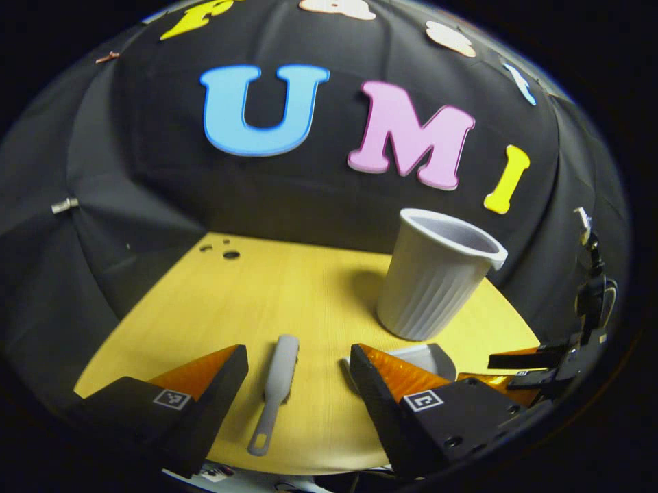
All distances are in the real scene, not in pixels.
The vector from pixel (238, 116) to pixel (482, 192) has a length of 70 cm.
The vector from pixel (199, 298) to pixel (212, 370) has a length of 37 cm.
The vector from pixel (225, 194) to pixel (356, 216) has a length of 37 cm.
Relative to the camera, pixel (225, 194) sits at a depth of 53 cm.
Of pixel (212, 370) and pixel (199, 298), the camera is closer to pixel (212, 370).
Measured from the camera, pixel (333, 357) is 34 cm away.
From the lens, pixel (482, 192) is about 52 cm away.
